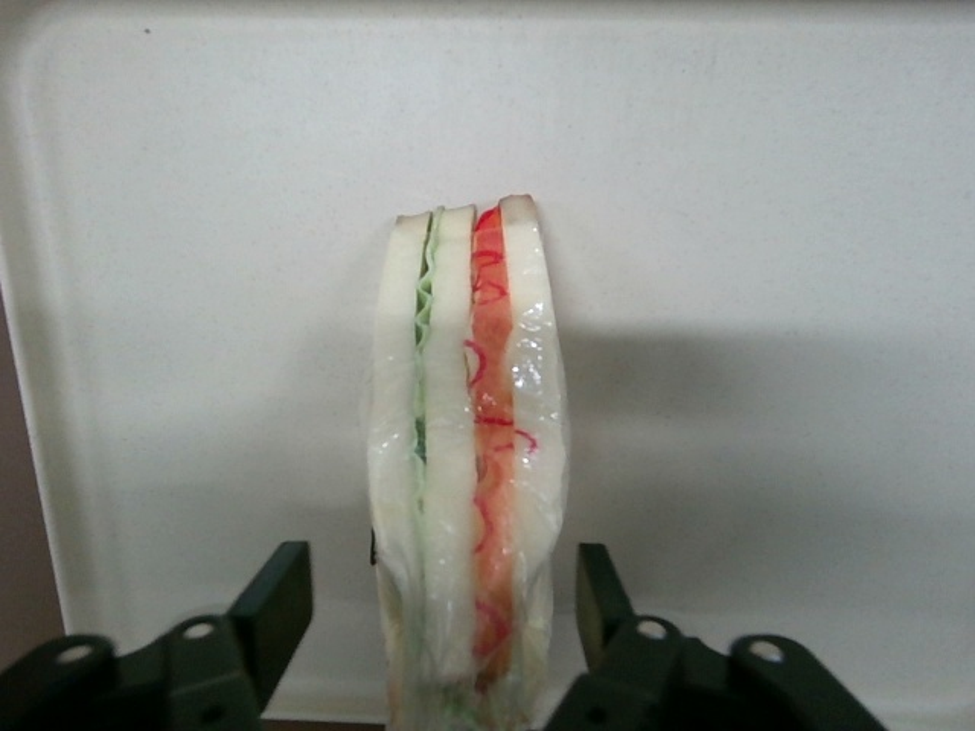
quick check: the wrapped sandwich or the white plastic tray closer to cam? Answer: The wrapped sandwich
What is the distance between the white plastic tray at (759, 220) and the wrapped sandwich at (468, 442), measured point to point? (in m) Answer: 0.125 metres
